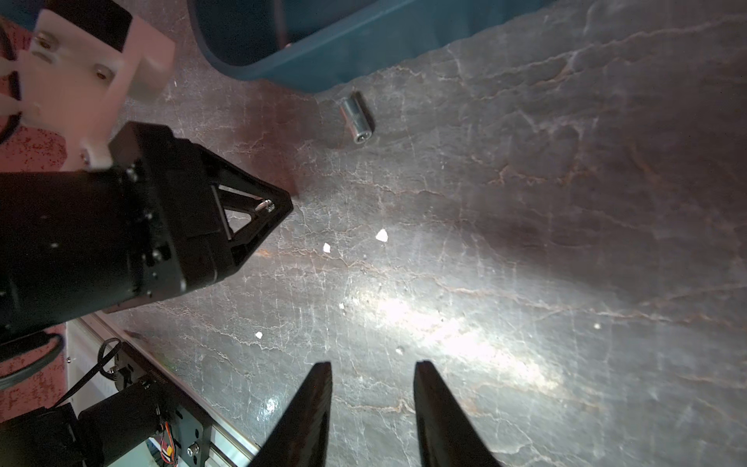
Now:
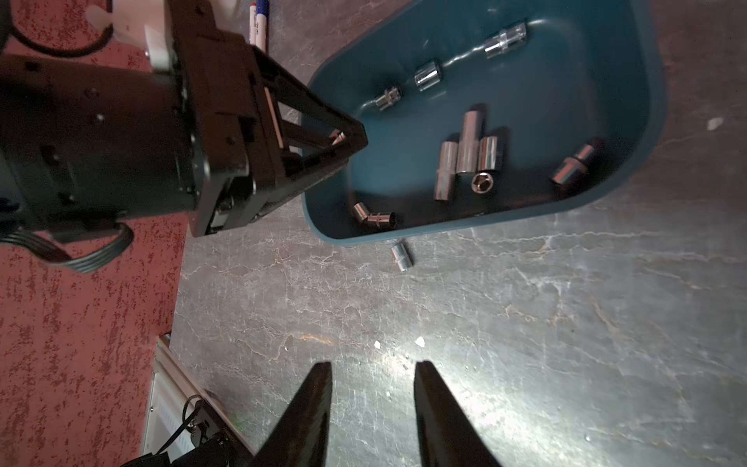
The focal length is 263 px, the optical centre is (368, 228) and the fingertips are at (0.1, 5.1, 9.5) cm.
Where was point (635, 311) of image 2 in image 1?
[690, 146]
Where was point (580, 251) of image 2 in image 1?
[619, 67]
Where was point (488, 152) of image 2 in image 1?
out of view
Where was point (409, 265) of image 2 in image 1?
[366, 129]
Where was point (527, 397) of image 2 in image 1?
[521, 286]
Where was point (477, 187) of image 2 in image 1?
out of view
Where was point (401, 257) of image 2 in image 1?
[355, 115]
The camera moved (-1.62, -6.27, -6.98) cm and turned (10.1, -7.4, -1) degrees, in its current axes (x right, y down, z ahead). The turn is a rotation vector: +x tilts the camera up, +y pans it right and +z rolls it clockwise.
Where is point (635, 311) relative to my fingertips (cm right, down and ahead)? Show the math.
Match in image 1: (690, 146)
Lens distortion: small
Without the rotation = (690, 146) rotated by (-10.1, 7.4, 1) degrees = (775, 191)
Disparity in x = 775 - 635 = 140 px
Pixels from centre = 775 - 368 = 407 px
Depth = (focal length × move right - pixels from centre × move ahead) / disparity = (263 × (-1.62) - 407 × (-6.98)) / 140 = (-426.06 - (-2840.86)) / 140 = 2414.8 / 140 = 17.2 cm
Right of the camera ≈ 17.6 cm
Down from the camera ≈ 5.1 cm
Offset = (right, down, depth) - fingertips = (17.6, 5.1, 17.2) - (0.1, 5.1, 9.5) = (17.5, 0.0, 7.7) cm
Between the fingers? no
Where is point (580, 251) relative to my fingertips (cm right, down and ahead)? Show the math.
Match in image 1: (619, 67)
Lens distortion: small
Without the rotation = (619, 67) rotated by (-10.1, 7.4, 1) degrees = (667, 113)
Disparity in y = 113 - 251 = -138 px
Pixels from centre = 113 - 228 = -115 px
Depth = (focal length × move down - pixels from centre × move ahead) / disparity = (263 × (-6.27) - (-115) × (-6.98)) / (-138) = (-1649.01 - 802.7) / (-138) = -2451.71 / (-138) = 17.8 cm
Right of the camera ≈ 14.4 cm
Down from the camera ≈ 1.4 cm
Offset = (right, down, depth) - fingertips = (14.4, 1.4, 17.8) - (0.1, 5.1, 9.5) = (14.3, -3.7, 8.3) cm
Between the fingers? no
